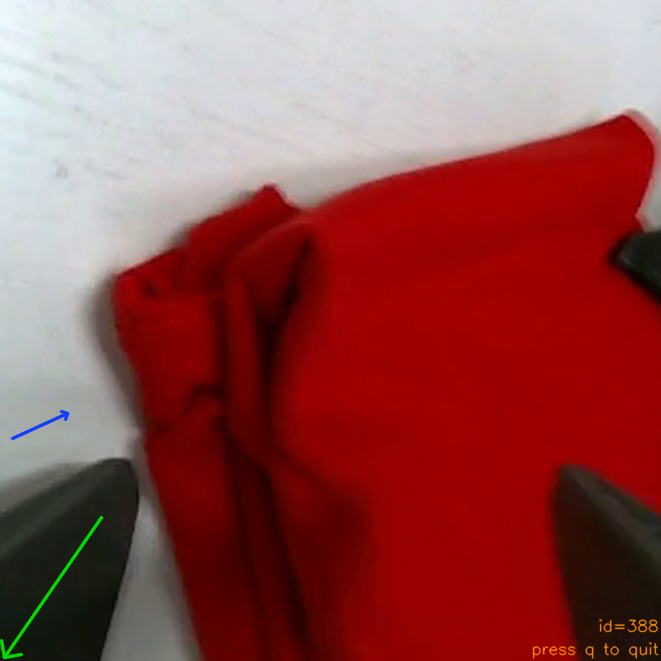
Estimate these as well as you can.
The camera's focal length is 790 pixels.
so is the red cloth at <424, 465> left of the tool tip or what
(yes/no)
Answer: no
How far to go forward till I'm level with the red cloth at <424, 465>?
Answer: Approx. 3.9 cm.
